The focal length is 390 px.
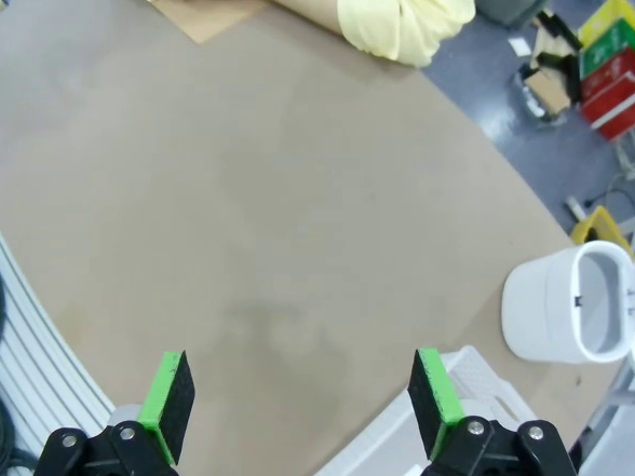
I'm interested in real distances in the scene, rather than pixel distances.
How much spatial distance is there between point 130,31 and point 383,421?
0.625 metres

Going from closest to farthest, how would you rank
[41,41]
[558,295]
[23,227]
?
[558,295] → [23,227] → [41,41]

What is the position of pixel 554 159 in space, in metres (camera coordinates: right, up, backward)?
(1.164, 0.394, -1.666)

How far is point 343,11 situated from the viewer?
1.536 ft

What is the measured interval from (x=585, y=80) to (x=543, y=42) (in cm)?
34.8

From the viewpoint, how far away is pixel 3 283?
0.502 meters

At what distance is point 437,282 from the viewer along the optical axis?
0.463 meters

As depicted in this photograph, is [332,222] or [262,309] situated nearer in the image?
[262,309]

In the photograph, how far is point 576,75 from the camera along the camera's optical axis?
1750 mm

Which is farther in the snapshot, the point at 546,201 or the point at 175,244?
the point at 546,201

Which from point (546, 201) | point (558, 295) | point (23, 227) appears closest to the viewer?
point (558, 295)

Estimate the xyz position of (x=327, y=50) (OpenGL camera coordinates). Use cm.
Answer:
(1.6, 26.7, -51.7)

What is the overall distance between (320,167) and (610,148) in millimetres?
2168

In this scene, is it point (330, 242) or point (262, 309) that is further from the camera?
point (330, 242)

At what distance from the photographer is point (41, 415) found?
46.7cm

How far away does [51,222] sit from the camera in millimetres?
407

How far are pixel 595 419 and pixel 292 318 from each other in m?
1.668

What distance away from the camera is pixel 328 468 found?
38.9 centimetres

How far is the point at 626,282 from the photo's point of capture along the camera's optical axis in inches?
14.32

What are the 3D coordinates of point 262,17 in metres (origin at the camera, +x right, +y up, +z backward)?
(-0.079, 0.327, -0.517)

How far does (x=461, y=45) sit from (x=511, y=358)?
70.06 inches

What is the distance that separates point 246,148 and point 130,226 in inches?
6.60

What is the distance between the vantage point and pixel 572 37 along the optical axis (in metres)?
1.902
